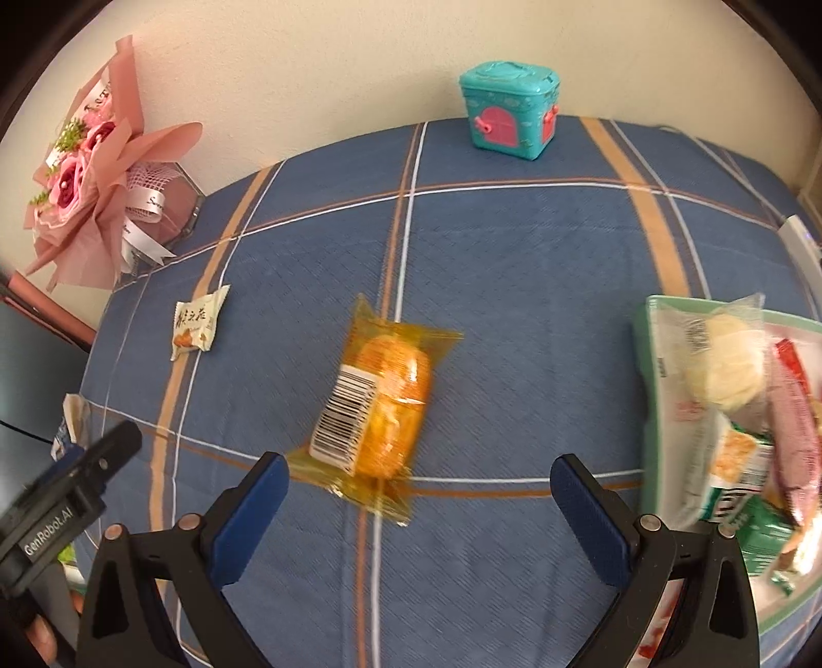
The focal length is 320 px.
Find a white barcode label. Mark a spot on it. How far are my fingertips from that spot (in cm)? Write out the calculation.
Where the fingertips would meet: pixel (419, 449), depth ≈ 12.9 cm
White barcode label: pixel (338, 434), depth ≈ 14.3 cm
Forward = object depth − fingertip depth = 14.3 − 12.9 = 1.4 cm
Right of the fingertips ≈ -3.8 cm
Down from the fingertips ≈ -0.2 cm
Total distance = √(forward² + right² + down²) = √(1.4² + (-3.8)² + (-0.2)²) = 4.1 cm
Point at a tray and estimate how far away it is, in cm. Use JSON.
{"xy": [672, 423], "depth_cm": 13.5}
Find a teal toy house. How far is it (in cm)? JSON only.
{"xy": [512, 107], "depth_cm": 19.2}
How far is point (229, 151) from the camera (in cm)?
32.7
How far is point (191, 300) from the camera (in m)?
0.28
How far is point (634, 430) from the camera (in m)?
0.15
